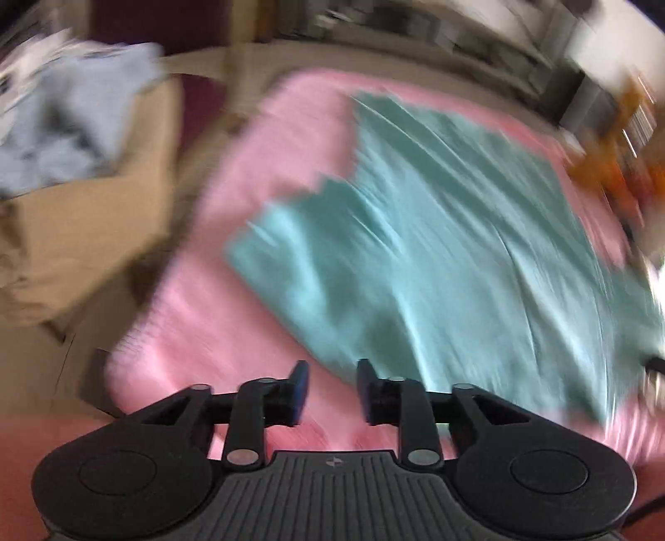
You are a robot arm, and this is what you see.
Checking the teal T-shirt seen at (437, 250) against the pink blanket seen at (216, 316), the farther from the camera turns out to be the teal T-shirt.
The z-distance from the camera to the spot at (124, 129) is 203 mm.
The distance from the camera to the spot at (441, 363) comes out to 228 mm.
